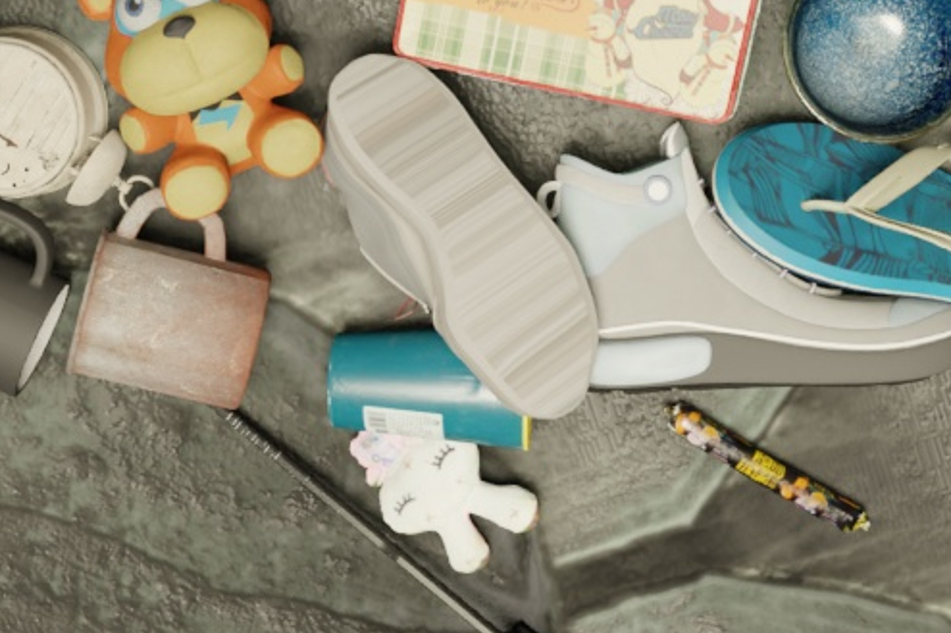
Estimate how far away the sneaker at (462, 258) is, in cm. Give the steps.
Edges: (335, 76), (586, 396)
Actual size across the view ≈ 23.9 cm
Size in the image = √((586 − 335)² + (396 − 76)²) = 407 px
Focal length ≈ 1770 px
Distance from the camera = focal length × actual size ÷ size in the image = 1770 × 23.9 ÷ 407 = 103.9 cm
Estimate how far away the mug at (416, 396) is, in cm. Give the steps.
Edges: (327, 400), (530, 423)
Actual size across the view ≈ 12.4 cm
Size in the image = √((530 − 327)² + (423 − 400)²) = 204 px
Distance from the camera = focal length × actual size ÷ size in the image = 1770 × 12.4 ÷ 204 = 107.6 cm
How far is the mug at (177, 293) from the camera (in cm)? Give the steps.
Edges: (158, 190), (111, 382)
Actual size across the view ≈ 11.8 cm
Size in the image = √((158 − 111)² + (382 − 190)²) = 198 px
Distance from the camera = focal length × actual size ÷ size in the image = 1770 × 11.8 ÷ 198 = 105.5 cm
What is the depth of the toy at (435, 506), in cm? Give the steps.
Edges: (351, 439), (489, 554)
Actual size across the view ≈ 11.2 cm
Size in the image = √((489 − 351)² + (554 − 439)²) = 180 px
Distance from the camera = focal length × actual size ÷ size in the image = 1770 × 11.2 ÷ 180 = 110.1 cm
